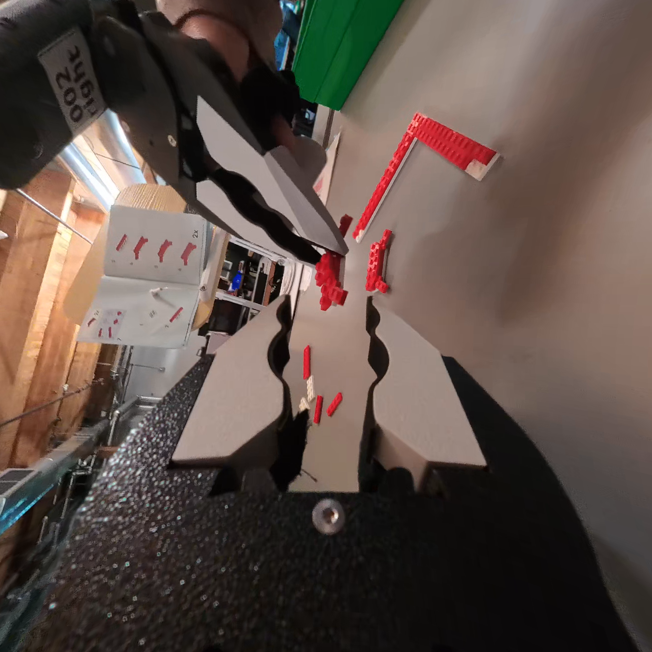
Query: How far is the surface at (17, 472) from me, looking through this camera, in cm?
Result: ~329.1 cm
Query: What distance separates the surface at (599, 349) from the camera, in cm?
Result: ~10.4 cm
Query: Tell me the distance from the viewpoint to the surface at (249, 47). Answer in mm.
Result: ~155 mm
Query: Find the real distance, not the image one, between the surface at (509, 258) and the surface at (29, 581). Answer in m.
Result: ~7.526 m
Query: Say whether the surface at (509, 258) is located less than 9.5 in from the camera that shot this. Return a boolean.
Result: true
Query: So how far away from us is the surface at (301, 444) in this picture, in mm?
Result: ~354 mm
